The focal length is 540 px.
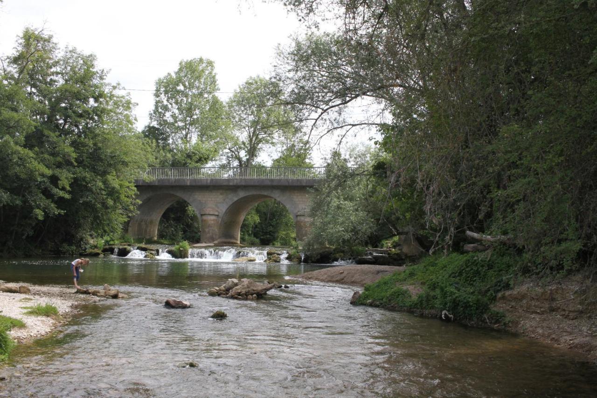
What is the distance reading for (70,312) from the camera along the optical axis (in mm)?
9797

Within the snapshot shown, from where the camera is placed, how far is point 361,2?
6953 millimetres

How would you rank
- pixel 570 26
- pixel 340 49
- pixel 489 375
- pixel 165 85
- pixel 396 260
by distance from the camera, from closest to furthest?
pixel 570 26
pixel 489 375
pixel 340 49
pixel 396 260
pixel 165 85

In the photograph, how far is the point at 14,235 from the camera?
2508cm

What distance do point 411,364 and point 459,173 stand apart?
2749 mm

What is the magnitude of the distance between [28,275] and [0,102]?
8631mm

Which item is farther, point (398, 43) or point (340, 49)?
point (340, 49)

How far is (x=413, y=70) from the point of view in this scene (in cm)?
770

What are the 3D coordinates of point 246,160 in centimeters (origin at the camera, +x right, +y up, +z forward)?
(-469, 348, 4894)

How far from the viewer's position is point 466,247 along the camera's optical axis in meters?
11.6

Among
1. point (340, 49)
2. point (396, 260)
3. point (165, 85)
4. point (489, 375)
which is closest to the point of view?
point (489, 375)

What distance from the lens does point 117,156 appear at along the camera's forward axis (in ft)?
84.3

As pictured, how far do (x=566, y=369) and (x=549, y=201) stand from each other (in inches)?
84.2

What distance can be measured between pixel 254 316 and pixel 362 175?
21.3 feet

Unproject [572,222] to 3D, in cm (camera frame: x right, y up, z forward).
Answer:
(310, -27, 608)

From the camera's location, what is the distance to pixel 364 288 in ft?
40.6

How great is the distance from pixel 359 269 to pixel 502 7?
11525mm

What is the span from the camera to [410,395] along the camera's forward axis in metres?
5.43

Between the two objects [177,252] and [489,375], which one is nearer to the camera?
[489,375]

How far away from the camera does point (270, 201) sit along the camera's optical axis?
50.1m

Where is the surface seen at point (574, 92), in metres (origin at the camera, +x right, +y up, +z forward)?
(2.71, 1.05, 5.27)

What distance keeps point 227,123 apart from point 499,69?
41.0 metres

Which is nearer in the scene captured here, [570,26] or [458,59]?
[570,26]
